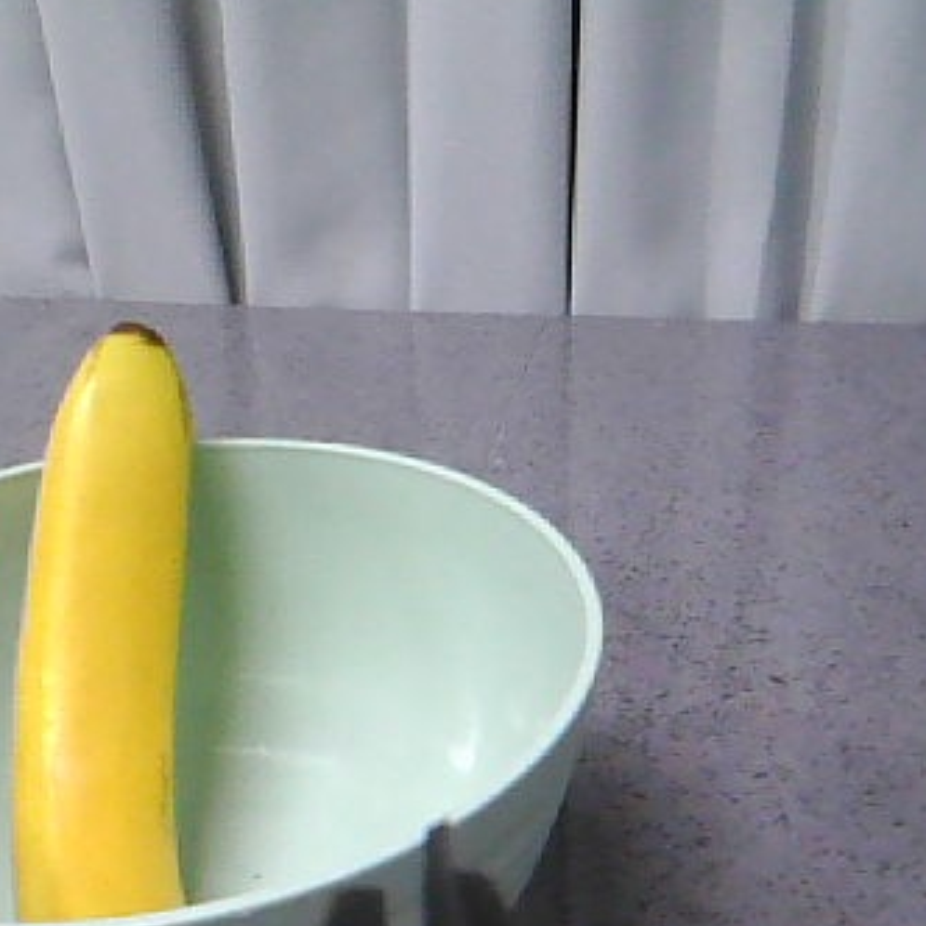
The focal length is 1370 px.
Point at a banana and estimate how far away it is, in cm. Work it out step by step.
Position in the image: (101, 645)
Edges: (23, 622), (182, 625)
Size in the image = √((182 - 23)² + (625 - 622)²) = 159 px
Physical size ≈ 4.0 cm
Depth = focal length × physical size / size in the image = 1370 × 4.0 / 159 = 34.5 cm
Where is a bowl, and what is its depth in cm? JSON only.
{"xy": [344, 645], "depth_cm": 39.1}
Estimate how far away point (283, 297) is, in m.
0.802
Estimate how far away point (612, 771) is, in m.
0.409
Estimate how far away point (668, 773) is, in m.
0.406
